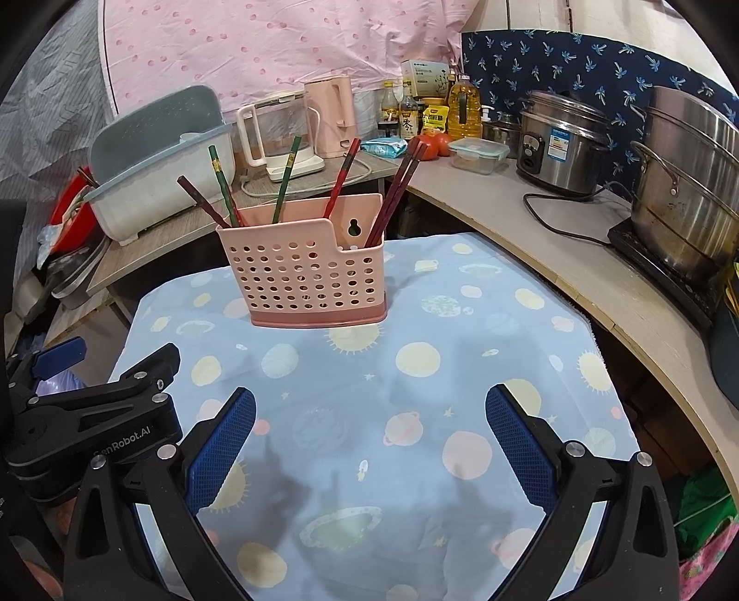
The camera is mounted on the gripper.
Is the camera more than 150 cm away from point column 295, row 165? Nope
Not the pixel distance, the real one: how far is point column 477, row 341 from point column 557, row 270, in cm? 19.0 cm
how far away is point column 528, row 253 from the camera in this shot
Use cm. 40.1 cm
Camera distance of point column 557, row 270, in cm? 36.8 cm
